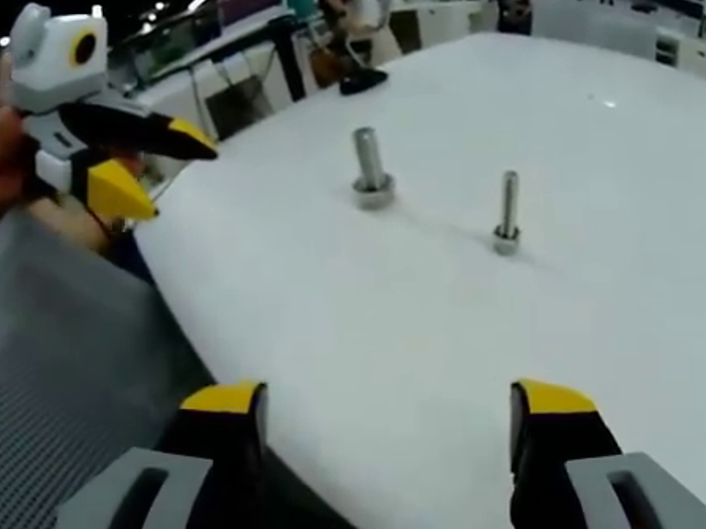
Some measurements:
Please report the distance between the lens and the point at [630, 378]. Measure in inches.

5.1 inches

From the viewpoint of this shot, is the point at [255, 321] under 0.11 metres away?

no

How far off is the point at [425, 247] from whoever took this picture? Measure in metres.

0.243 metres

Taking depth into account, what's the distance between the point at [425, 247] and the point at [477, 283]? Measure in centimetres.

5.1 centimetres

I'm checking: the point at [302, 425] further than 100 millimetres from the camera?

yes

